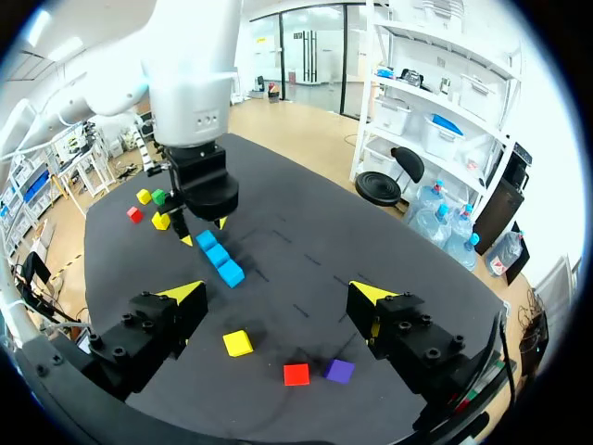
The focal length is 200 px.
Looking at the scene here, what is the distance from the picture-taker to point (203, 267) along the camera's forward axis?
330 mm

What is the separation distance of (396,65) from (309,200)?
165.5 centimetres

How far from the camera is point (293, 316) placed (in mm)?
269

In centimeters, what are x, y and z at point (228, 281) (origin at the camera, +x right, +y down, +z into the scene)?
(-8.6, 10.2, 28.4)

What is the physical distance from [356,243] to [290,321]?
0.636ft

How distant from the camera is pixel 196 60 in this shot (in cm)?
12.7

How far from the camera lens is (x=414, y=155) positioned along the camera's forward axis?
0.951 meters

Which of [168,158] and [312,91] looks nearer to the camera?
[168,158]

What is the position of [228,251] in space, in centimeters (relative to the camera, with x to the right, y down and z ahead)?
(-10.4, 6.7, 35.5)

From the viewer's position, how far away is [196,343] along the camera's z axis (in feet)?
0.762

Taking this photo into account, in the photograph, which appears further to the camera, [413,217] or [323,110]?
[323,110]

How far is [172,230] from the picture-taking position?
39.2 centimetres

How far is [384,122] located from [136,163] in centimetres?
307.3

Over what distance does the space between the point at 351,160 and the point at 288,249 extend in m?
1.889

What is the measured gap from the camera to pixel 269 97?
359.6 cm

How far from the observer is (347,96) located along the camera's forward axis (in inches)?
112.81

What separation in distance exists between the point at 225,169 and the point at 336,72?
350.3cm

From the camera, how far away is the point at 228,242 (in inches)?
14.59

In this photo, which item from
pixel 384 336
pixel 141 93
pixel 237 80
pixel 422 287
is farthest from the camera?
pixel 237 80

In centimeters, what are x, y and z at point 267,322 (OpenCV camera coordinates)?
(-2.5, 16.0, 26.4)

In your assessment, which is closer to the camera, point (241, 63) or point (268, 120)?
point (268, 120)

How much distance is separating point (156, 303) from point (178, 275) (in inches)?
11.86

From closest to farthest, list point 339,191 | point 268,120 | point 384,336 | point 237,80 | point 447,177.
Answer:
point 384,336
point 339,191
point 447,177
point 268,120
point 237,80
